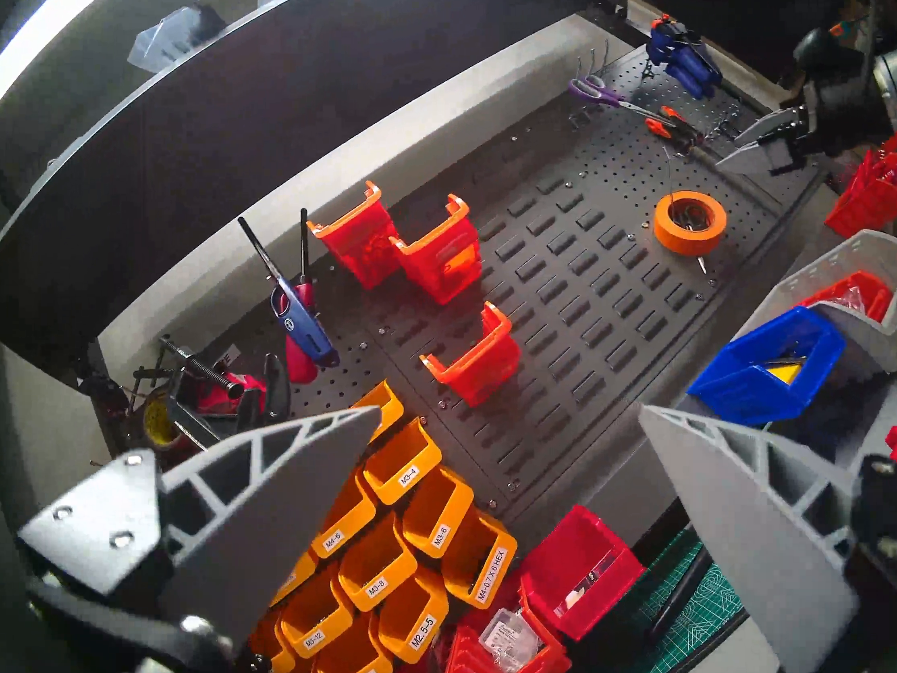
Input: The bin at (370, 553) is the target. Which way does the tape roll have to move in the image to reach it, right or left?
Output: left
Input: Is the tape roll more than 15 centimetres wide from edge to edge? Yes or no?
Output: No
Input: in the photo, does the bin at (370, 553) have to go down or up to get to the tape roll?
Output: up
